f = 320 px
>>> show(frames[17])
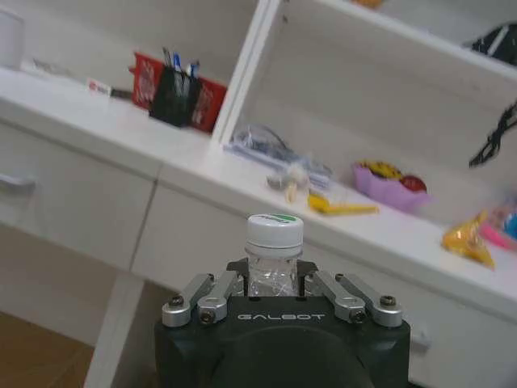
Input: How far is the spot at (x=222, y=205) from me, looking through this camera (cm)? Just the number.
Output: 37.3
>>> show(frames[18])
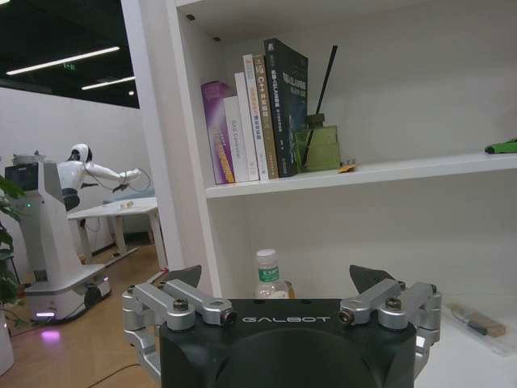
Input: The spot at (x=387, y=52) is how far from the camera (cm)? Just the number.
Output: 70.8
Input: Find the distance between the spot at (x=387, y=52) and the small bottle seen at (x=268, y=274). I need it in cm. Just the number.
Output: 55.6
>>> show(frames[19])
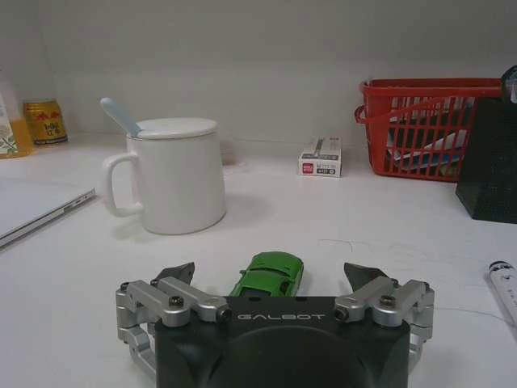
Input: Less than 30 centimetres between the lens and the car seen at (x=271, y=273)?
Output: yes
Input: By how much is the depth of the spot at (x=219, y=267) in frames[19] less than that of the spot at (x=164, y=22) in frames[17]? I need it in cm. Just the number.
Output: 61.1
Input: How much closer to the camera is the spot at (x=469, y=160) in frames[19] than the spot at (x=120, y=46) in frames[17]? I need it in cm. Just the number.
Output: 54.8
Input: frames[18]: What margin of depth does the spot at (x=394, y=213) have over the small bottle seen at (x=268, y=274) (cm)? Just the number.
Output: 13.6
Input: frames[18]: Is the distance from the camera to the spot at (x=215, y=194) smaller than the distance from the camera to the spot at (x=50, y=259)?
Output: yes
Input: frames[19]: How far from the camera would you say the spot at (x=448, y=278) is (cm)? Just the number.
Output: 22.9
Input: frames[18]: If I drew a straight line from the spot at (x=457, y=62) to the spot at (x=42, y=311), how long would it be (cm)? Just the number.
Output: 305.1
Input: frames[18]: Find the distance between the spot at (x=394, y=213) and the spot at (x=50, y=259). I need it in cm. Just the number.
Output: 266.7
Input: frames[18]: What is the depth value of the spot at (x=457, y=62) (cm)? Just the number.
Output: 68.1
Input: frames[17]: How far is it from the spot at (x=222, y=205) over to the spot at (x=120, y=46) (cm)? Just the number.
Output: 75.5
